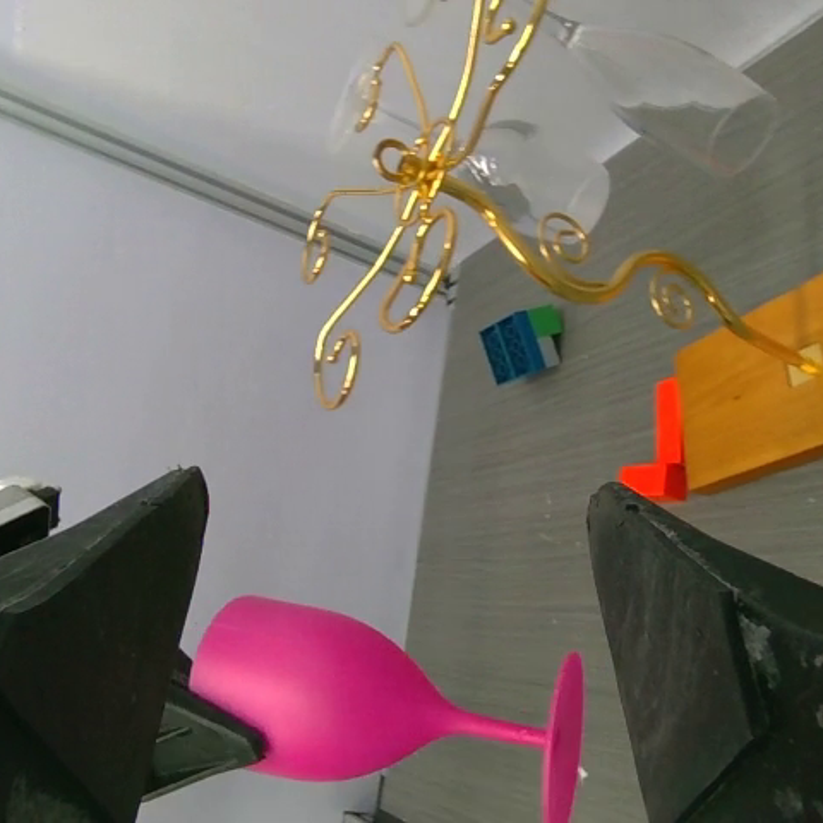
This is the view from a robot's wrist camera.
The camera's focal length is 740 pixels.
**Which direction, left or right, aligns the end effector with the pink goblet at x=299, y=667?**
left

**Tell me how much farther the gripper must advance to line up with the pink goblet. Measure in meters. Digits only.**
0.038

